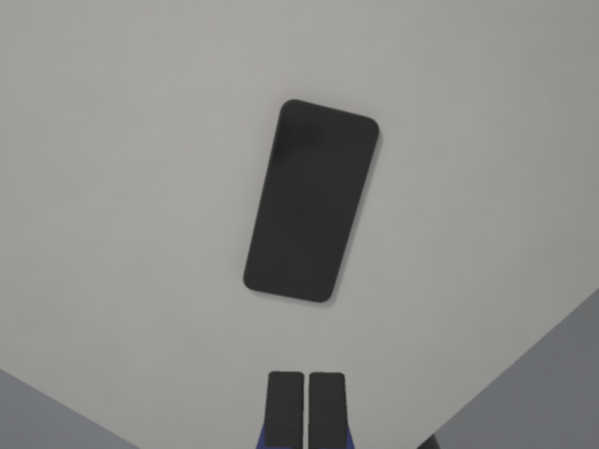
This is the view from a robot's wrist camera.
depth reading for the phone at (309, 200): 13.6 in.
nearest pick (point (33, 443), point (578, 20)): Point (578, 20).
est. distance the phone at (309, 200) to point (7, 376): 49.1 in.
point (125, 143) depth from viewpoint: 13.1 in.
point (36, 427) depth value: 50.4 in.
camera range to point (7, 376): 48.0 in.
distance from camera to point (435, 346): 15.9 in.
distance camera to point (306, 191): 13.5 in.
